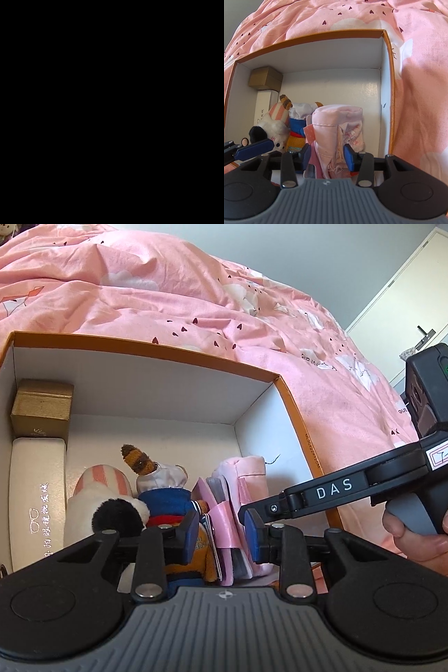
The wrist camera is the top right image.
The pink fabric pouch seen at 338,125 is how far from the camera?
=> 5.6 in
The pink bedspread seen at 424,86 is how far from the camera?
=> 6.4 in
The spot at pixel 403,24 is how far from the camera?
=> 8.3 in
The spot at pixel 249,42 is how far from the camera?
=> 13.2 in
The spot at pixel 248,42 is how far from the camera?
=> 13.2 in
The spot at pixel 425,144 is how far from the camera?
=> 5.6 in
